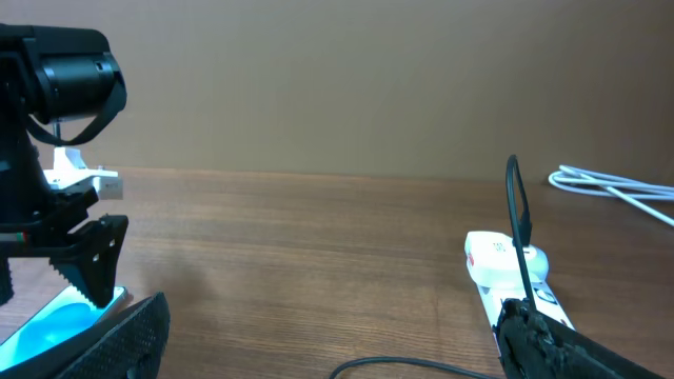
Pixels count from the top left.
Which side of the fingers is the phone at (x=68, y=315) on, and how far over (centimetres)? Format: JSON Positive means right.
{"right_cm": -25.1}
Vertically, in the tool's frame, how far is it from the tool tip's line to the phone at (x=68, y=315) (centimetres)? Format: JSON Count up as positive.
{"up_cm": -17.1}
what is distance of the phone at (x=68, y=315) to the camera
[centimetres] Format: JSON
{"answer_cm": 31.9}
